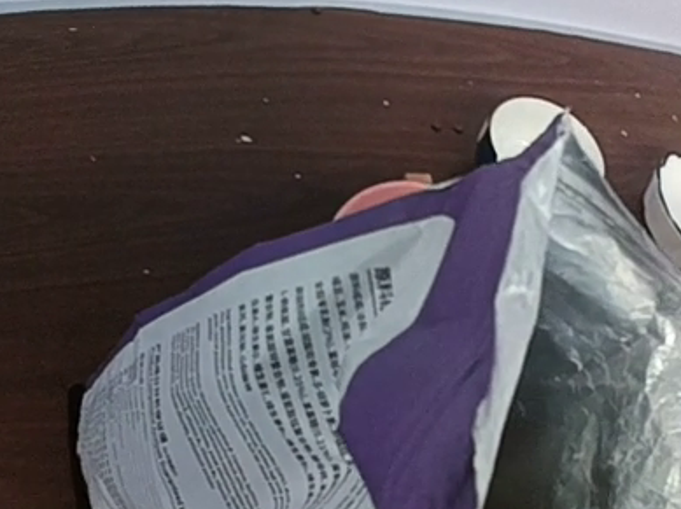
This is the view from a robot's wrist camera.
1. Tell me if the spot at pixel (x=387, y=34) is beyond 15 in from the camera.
Yep
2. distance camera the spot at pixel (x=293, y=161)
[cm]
Depth: 47.7 cm.
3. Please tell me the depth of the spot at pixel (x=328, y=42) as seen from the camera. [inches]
Roughly 21.9 in from the viewpoint.
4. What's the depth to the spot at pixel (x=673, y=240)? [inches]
Around 19.5 in.
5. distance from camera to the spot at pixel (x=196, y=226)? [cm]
43.1 cm or so.
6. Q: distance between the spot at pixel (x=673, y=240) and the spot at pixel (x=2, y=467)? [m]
Straight line: 0.579 m.
